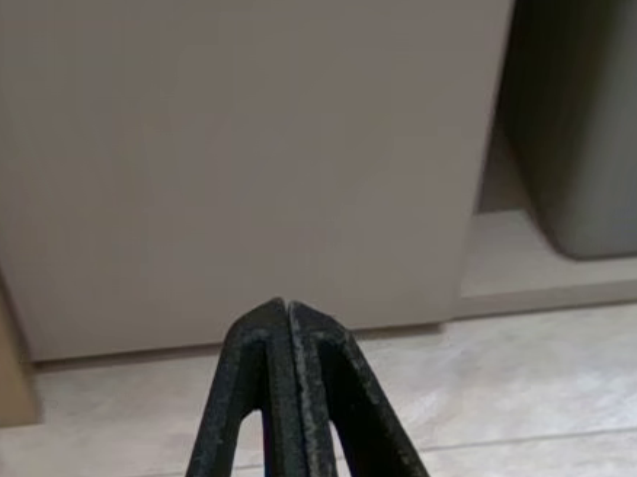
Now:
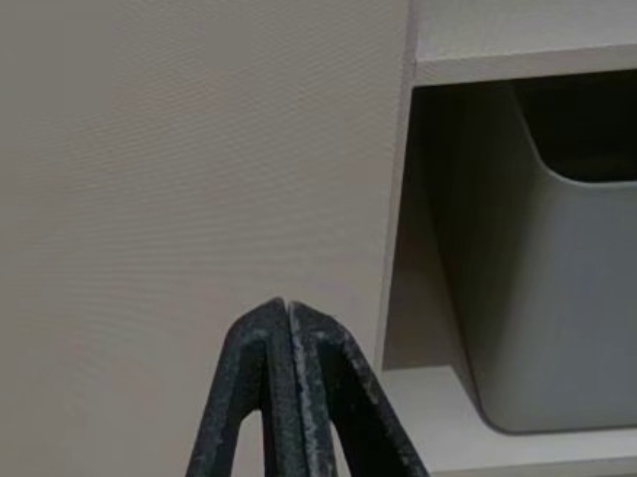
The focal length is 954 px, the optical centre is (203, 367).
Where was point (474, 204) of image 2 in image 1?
[547, 51]
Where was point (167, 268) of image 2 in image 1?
[320, 66]
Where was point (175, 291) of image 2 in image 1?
[323, 91]
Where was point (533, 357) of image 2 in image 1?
[605, 173]
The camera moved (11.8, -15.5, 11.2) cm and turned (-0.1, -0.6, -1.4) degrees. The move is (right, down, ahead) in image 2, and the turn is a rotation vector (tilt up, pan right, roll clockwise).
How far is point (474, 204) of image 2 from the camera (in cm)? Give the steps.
Match in image 1: (547, 51)
Lens distortion: small
Without the rotation = (547, 51) rotated by (0.1, 0.6, 1.4) degrees = (566, 57)
Disparity in y = 57 - 204 = -147 px
Pixels from centre = 57 - 367 = -310 px
Depth = (focal length · move down - pixels from centre · move ahead) / disparity = (954 · (-15.5) - (-310) · 11.2) / (-147) = (-14787 - (-3472)) / (-147) = -11315 / (-147) = 77.0 cm
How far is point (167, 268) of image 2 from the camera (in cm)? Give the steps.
Match in image 1: (320, 66)
Lens distortion: small
Without the rotation = (320, 66) rotated by (0.1, 0.6, 1.4) degrees = (338, 67)
Disparity in y = 67 - 268 = -201 px
Pixels from centre = 67 - 367 = -300 px
Depth = (focal length · move down - pixels from centre · move ahead) / disparity = (954 · (-15.5) - (-300) · 11.2) / (-201) = (-14787 - (-3360)) / (-201) = -11427 / (-201) = 56.9 cm
